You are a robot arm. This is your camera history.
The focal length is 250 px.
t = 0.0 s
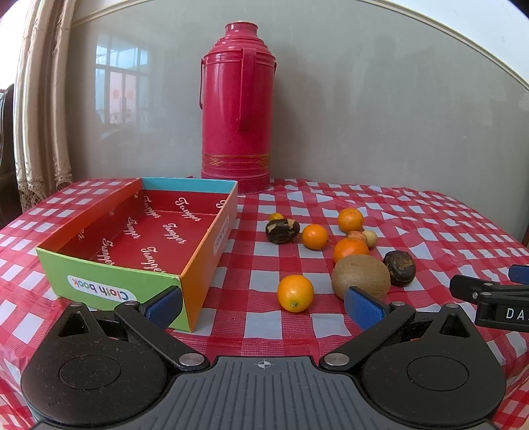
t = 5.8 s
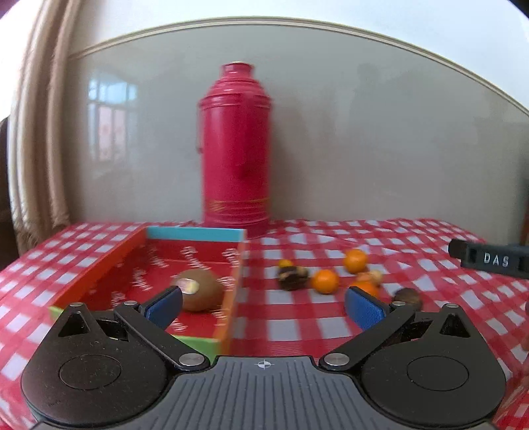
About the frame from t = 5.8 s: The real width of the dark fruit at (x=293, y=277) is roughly 4 cm.
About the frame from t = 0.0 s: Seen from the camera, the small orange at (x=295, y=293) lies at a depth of 20 cm.
